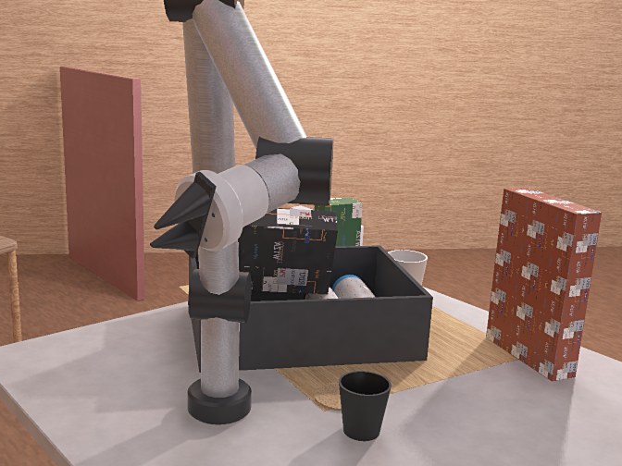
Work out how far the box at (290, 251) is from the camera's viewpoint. 4.4 ft.
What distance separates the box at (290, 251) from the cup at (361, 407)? 1.3 ft.
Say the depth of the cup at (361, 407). 3.3 ft.
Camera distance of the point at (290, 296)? 5.0 ft.
